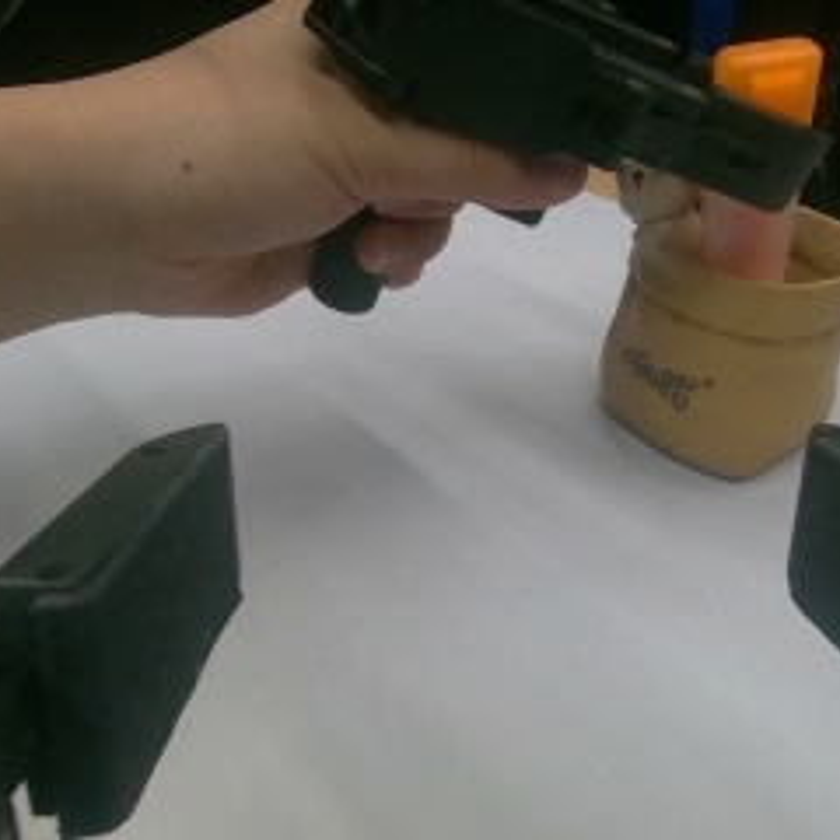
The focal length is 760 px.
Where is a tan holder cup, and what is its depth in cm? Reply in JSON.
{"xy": [726, 344], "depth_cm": 24.1}
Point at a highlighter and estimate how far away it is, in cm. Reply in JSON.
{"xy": [764, 71], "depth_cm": 20.8}
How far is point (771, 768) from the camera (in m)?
0.185
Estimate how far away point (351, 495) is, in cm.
26.7
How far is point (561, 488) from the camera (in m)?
0.270
